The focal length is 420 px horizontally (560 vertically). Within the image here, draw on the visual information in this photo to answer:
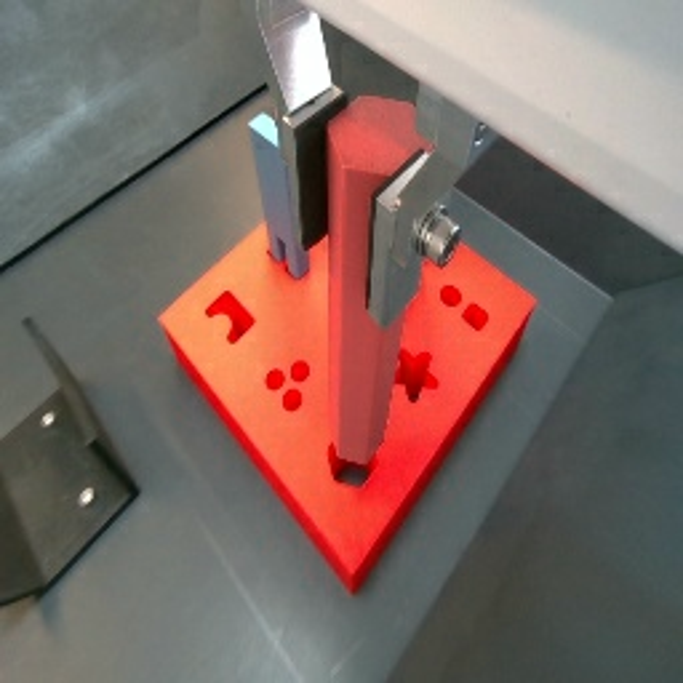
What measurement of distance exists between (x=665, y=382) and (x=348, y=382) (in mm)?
247

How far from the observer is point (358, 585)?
29.6cm

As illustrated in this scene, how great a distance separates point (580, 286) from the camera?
418 millimetres

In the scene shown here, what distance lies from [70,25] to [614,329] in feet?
2.098

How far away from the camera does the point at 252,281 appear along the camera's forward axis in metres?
0.371

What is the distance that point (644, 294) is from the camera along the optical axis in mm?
378

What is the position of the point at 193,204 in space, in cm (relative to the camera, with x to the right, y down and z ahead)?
(-16.8, -12.4, 49.8)

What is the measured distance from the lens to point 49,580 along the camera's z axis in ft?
1.003

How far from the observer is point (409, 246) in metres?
0.118

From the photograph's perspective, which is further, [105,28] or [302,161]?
[105,28]

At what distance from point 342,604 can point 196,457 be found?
0.151 meters

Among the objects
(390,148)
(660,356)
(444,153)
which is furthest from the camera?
(660,356)

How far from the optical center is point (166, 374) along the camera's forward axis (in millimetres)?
390

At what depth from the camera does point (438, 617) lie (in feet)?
0.909

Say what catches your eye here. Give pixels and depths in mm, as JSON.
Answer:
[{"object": "board", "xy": [230, 361], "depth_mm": 333}, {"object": "fixture", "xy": [54, 468], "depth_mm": 345}, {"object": "light blue block", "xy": [278, 204], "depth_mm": 330}]

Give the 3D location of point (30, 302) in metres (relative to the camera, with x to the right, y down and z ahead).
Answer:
(-0.322, -0.031, 0.439)

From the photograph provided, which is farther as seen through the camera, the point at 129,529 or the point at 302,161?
the point at 129,529

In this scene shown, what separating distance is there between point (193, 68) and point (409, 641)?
0.563 metres
